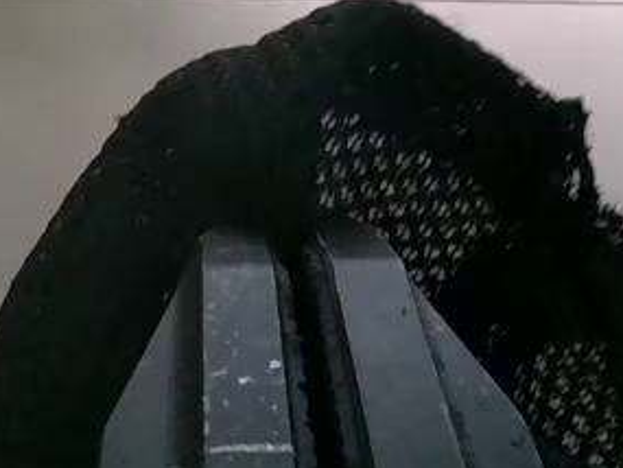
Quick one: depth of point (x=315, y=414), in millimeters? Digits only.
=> 71
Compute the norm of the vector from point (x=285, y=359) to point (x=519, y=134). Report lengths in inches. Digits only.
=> 2.6
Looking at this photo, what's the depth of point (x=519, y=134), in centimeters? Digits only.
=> 12.6
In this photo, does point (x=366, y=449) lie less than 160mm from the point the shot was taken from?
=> Yes
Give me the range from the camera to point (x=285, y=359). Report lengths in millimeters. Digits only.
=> 73
